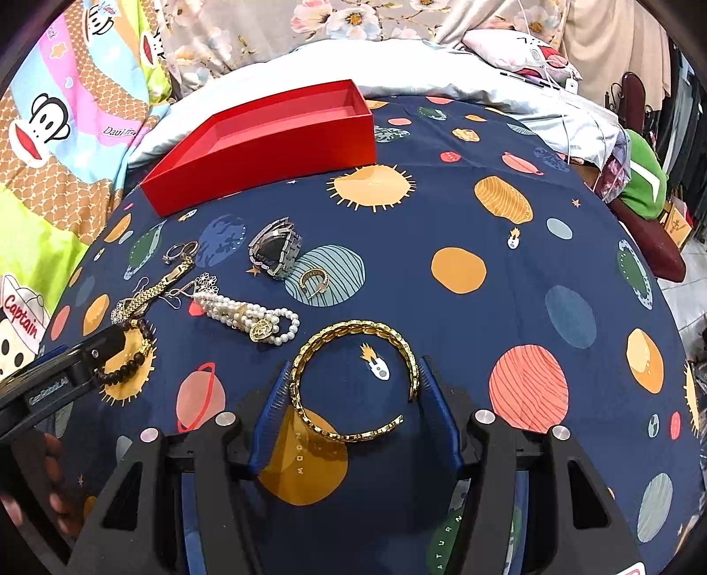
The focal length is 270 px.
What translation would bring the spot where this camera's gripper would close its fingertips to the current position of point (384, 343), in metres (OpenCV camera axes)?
(0.013, -0.014, 0.005)

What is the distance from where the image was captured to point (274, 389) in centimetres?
9.4

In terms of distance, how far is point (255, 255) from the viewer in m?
0.167

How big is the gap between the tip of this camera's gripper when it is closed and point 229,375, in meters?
0.069

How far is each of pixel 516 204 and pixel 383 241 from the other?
0.120 meters

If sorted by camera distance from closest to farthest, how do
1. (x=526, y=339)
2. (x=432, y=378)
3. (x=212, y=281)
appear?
(x=432, y=378) < (x=526, y=339) < (x=212, y=281)

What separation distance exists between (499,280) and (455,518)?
12.9cm

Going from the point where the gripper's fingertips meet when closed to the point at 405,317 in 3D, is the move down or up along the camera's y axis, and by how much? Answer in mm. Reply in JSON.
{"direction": "up", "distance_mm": 26}

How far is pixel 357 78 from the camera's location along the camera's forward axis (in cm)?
40.0

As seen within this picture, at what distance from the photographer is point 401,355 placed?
0.129m

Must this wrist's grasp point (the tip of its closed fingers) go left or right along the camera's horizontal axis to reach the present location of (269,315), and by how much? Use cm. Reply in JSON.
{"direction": "left", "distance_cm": 4.6}

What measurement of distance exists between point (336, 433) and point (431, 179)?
20.1 cm

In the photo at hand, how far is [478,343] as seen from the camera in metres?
0.127

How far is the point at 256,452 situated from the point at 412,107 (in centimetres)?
44.0

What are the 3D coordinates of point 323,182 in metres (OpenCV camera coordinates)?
(-0.027, -0.098, 0.218)

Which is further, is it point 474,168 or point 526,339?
point 474,168

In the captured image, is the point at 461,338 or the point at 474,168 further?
the point at 474,168

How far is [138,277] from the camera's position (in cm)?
19.2

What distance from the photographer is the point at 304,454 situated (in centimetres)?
10.7

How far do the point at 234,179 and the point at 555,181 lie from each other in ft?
1.040

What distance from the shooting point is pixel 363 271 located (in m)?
0.162

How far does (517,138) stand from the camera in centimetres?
26.8

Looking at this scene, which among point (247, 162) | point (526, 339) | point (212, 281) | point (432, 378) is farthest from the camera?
point (247, 162)

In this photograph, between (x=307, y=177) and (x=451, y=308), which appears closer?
(x=451, y=308)

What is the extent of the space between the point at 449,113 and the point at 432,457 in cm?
41.8

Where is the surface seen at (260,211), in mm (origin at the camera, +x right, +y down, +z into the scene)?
(-79, -72, 210)

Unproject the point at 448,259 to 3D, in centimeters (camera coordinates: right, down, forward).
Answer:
(5.7, -2.3, 16.0)
